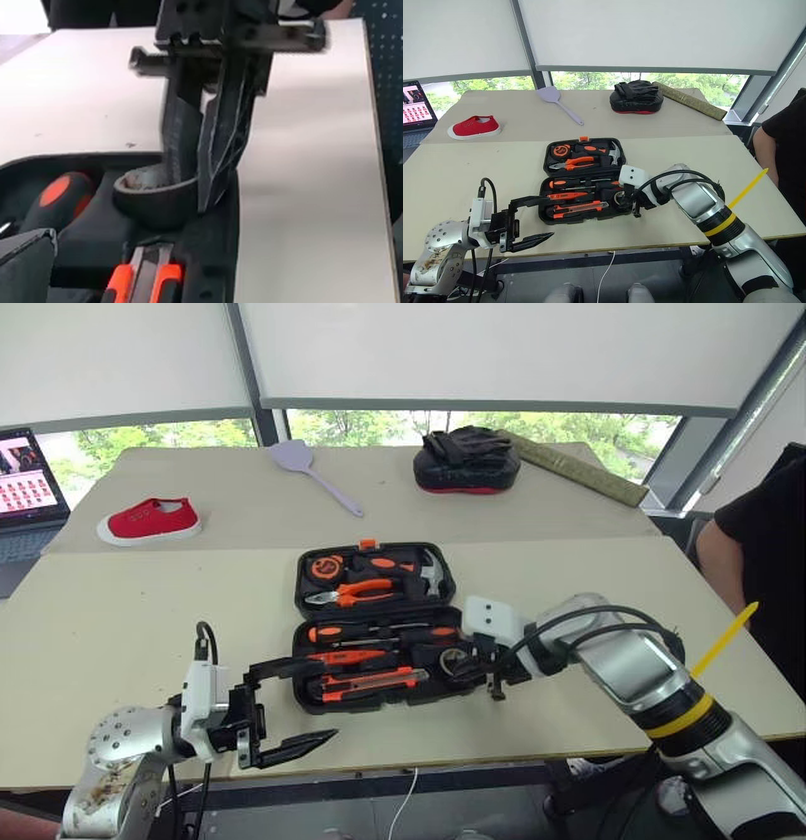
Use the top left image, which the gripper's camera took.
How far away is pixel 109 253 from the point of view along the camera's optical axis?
0.241 meters

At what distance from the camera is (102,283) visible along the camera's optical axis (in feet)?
0.770

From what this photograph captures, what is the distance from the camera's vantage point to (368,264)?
25.2cm

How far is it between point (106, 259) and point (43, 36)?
57.2 centimetres

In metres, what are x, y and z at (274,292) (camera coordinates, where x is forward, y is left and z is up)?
(0.239, -0.031, -0.061)

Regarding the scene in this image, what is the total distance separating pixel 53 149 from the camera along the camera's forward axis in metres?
0.393

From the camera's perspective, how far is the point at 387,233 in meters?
0.273

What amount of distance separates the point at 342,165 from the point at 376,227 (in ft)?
0.223

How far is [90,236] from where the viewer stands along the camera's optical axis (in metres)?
0.250

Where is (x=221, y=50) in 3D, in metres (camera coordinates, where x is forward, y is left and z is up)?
(0.262, -0.009, 0.044)

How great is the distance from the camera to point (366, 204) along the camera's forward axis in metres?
0.297

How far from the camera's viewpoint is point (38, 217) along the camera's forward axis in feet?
0.853

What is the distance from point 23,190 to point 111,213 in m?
0.065

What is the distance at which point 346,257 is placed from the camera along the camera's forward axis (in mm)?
257

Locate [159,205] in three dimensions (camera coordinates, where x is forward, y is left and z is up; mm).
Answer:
(259, 19, -26)
